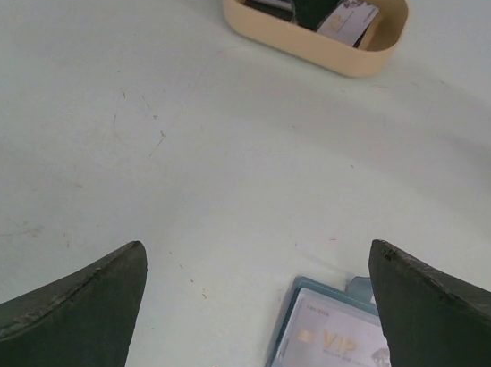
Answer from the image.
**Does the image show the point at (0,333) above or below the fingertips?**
below

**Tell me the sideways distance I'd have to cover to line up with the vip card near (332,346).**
5.6 cm to the right

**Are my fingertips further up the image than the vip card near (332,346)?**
yes

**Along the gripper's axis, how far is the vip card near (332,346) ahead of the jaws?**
2.0 cm

